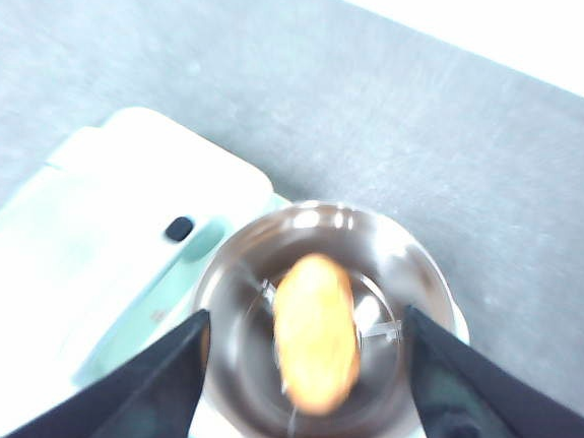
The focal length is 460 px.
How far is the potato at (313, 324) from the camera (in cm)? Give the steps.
True size ~ 9.3 cm
Edge pixels: (306, 256), (324, 413)
Size in pixels = sqrt((324 - 306)**2 + (413 - 256)**2) = 158 px
Distance = focal length * true size / size in pixels = 460 * 9.3 / 158 = 27.1 cm
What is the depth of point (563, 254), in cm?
43.1
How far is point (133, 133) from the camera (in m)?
0.391
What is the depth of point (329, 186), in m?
0.472
